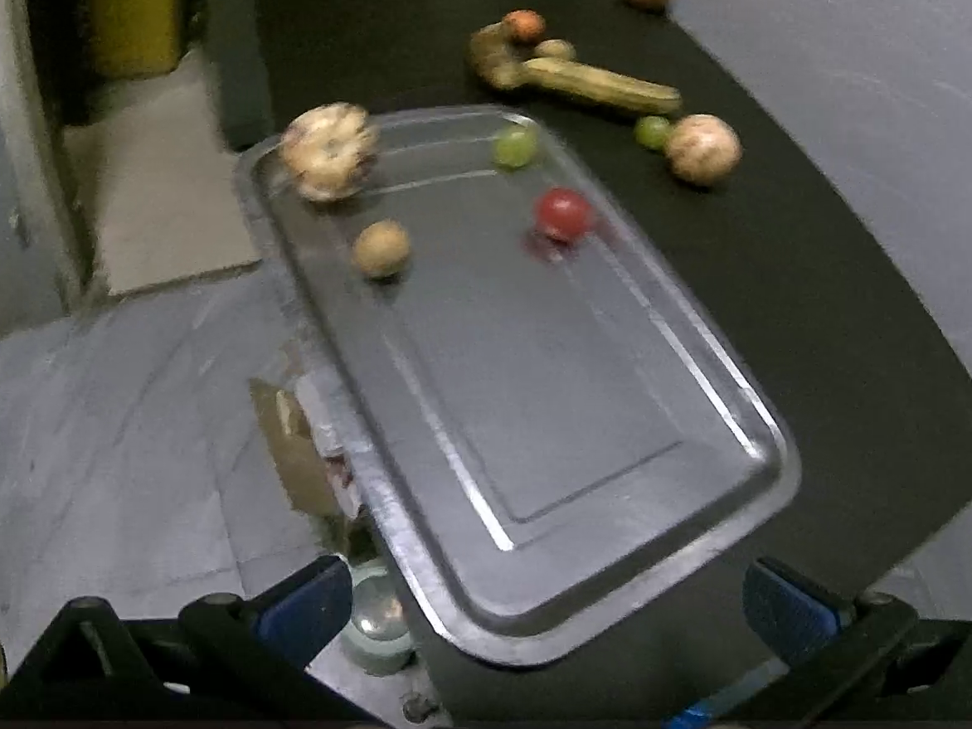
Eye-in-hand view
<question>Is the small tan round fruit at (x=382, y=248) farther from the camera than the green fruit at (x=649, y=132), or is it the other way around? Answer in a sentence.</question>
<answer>The green fruit is the more distant one.</answer>
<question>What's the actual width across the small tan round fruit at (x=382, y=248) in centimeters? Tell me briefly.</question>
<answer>Just about 2.8 centimetres.</answer>
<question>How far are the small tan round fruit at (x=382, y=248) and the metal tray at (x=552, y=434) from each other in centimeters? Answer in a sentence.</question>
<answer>My estimate is 11.8 centimetres.</answer>
